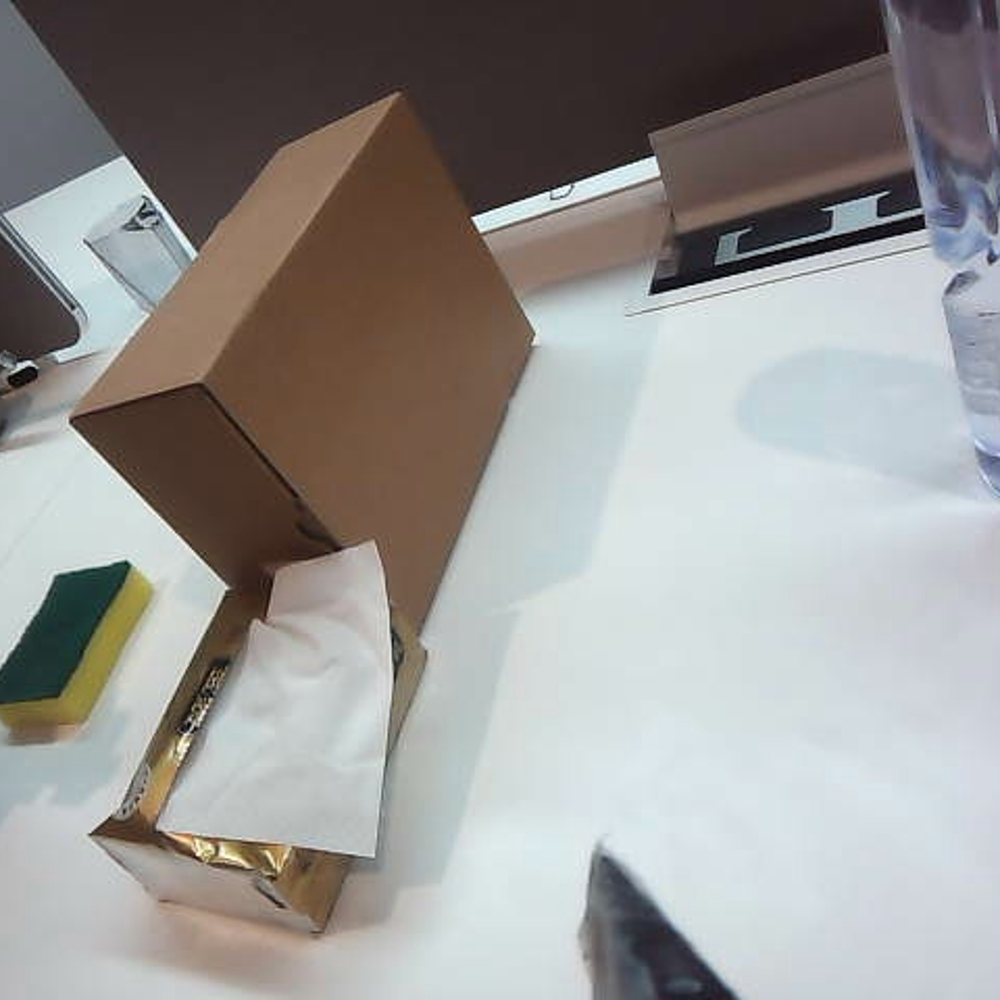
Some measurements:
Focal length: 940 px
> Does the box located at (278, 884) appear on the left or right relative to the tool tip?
left
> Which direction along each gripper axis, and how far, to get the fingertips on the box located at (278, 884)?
2.8 cm left / 22.4 cm down / 16.2 cm forward
